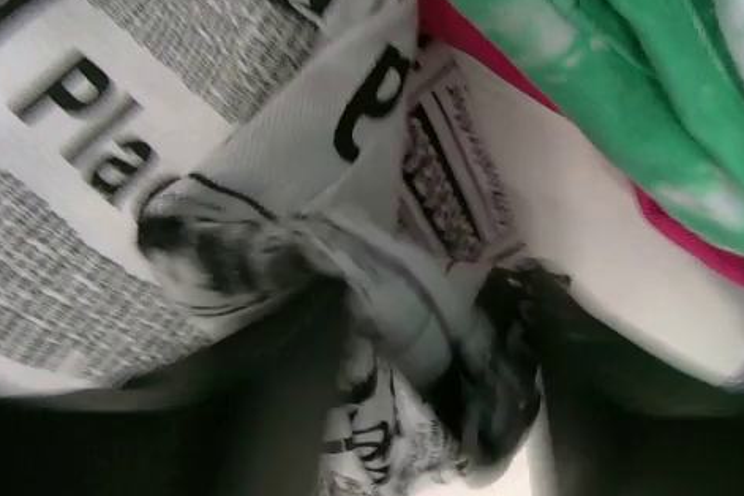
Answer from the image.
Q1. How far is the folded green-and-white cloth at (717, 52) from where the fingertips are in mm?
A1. 78

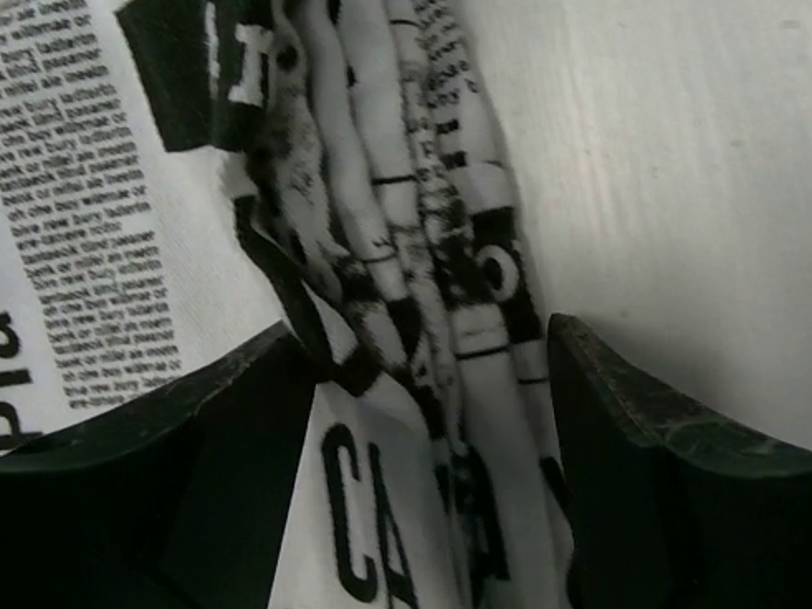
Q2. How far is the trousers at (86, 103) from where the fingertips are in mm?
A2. 93

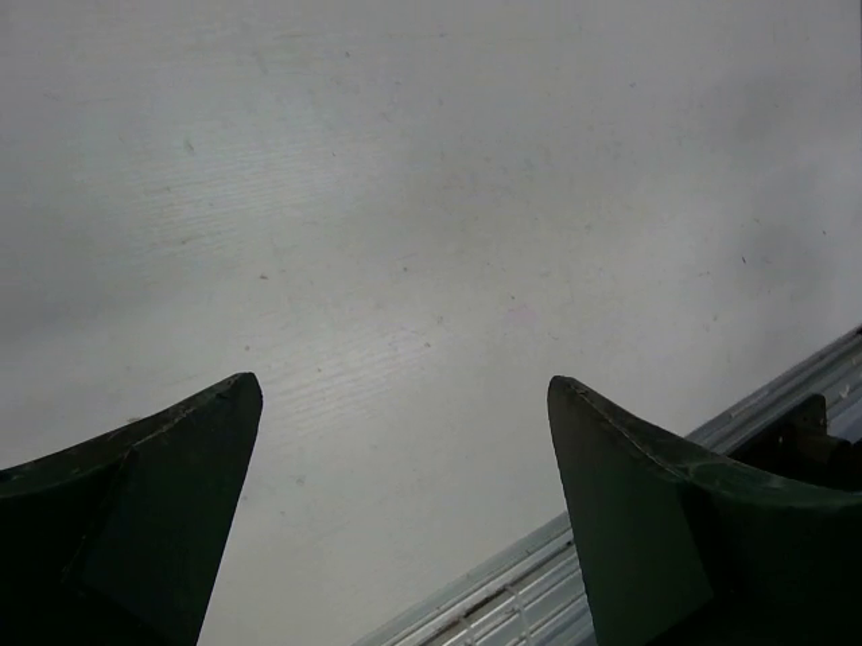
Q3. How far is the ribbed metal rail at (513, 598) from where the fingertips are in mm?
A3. 372

